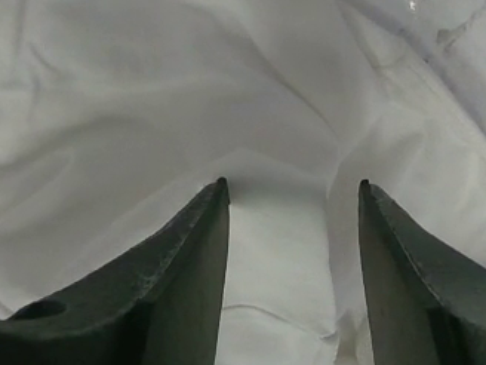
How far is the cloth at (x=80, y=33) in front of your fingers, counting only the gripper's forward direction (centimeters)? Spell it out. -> Four centimetres
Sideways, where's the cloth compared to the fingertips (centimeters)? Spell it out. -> Six centimetres to the left
